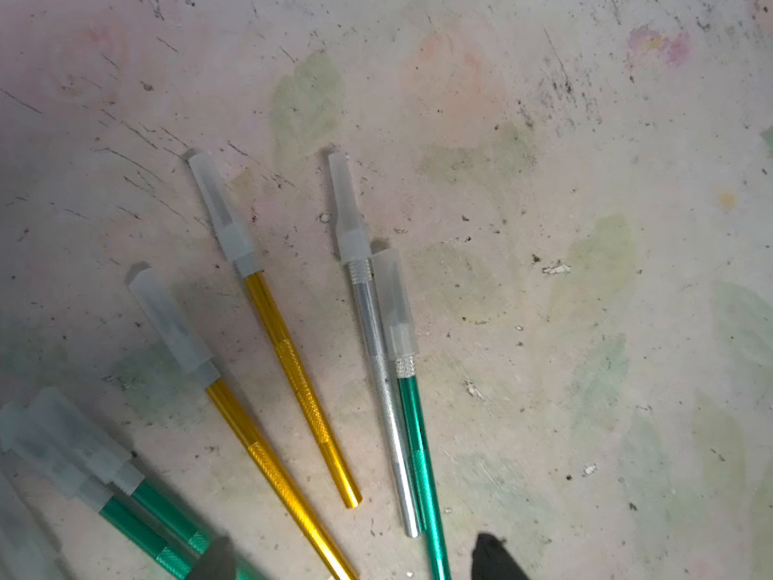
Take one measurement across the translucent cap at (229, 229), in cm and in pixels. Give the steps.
True span: about 4.8 cm
Opposite edges: (196, 150), (249, 274)
Apparent span = sqrt((249 - 196)^2 + (274 - 150)^2) = 135 px
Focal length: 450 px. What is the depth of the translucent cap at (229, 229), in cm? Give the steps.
Distance from the camera = focal length * true span / apparent span = 450 * 4.8 / 135 = 16.0 cm
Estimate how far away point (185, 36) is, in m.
0.179
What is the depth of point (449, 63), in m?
0.185
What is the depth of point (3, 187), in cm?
17.2
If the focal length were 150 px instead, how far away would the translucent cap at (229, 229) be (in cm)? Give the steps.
Distance from the camera = focal length * true span / apparent span = 150 * 4.8 / 135 = 5.3 cm
